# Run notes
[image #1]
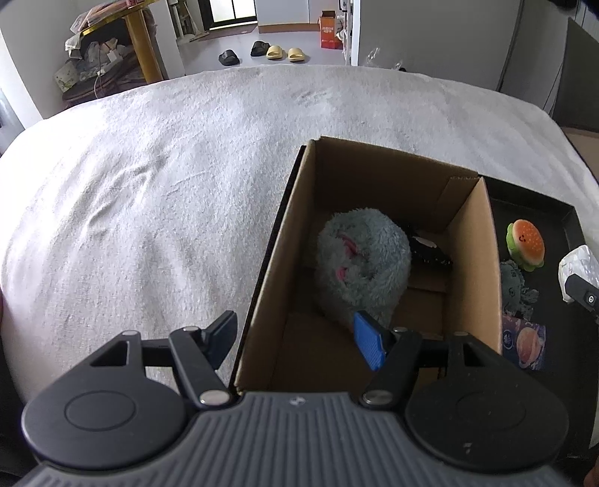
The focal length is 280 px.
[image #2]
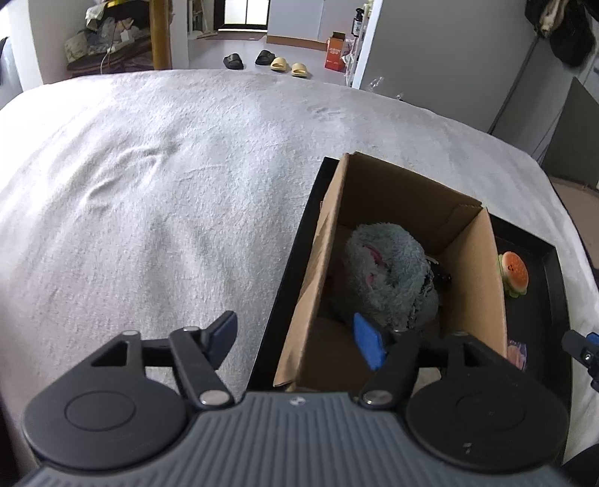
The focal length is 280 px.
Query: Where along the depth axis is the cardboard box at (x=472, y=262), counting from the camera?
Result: 0.212 m.
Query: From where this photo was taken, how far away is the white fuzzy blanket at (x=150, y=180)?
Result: Close to 0.317 m.
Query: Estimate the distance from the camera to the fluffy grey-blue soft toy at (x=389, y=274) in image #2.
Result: About 0.199 m.
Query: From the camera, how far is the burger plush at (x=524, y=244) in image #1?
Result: It's 0.216 m away.
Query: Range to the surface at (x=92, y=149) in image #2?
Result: The surface at (x=92, y=149) in image #2 sits about 0.348 m away.
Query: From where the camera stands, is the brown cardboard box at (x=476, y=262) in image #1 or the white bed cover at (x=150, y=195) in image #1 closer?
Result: The brown cardboard box.
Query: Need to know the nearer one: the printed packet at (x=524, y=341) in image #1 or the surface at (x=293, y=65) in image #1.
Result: The printed packet at (x=524, y=341) in image #1, by the look of it.
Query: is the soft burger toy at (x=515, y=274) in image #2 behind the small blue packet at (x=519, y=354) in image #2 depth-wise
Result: yes
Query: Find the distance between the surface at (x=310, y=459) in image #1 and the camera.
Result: Looks like 0.041 m.
